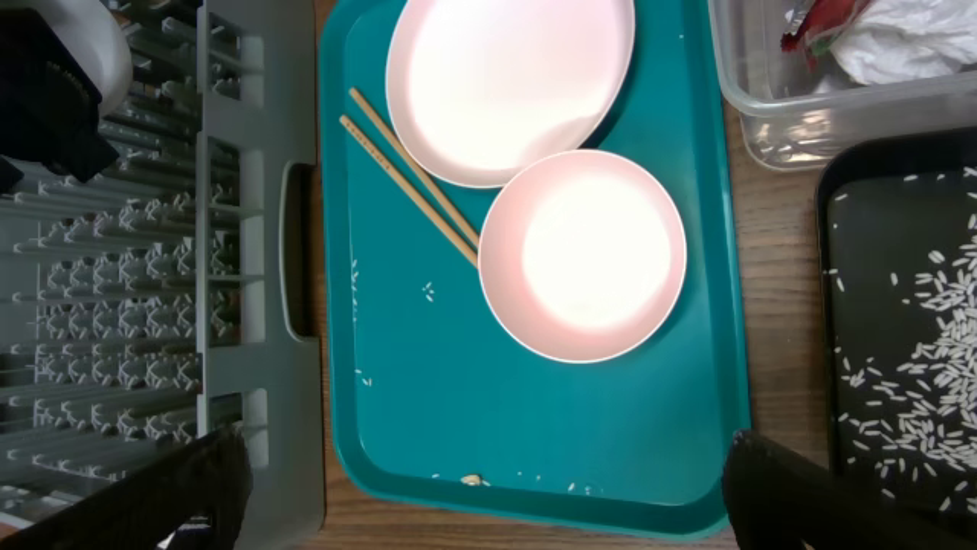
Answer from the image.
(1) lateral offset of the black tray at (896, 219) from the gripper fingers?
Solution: Centering the tool tip on the black tray at (896, 219) calls for a sideways translation of 20.9 cm right.
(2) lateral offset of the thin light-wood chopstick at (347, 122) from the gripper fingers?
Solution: Centering the tool tip on the thin light-wood chopstick at (347, 122) calls for a sideways translation of 11.8 cm left.
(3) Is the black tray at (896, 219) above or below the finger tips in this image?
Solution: The black tray at (896, 219) appears above the finger tips in the image.
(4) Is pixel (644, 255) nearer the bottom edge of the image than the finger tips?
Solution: No.
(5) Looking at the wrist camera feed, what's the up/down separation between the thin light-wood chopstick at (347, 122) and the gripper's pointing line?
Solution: The up/down offset of the thin light-wood chopstick at (347, 122) from the tool axis, in the tool frame, is 1.3 cm up.
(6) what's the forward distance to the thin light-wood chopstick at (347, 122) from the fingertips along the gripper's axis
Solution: To be level with the thin light-wood chopstick at (347, 122), the gripper must still advance 35.9 cm.
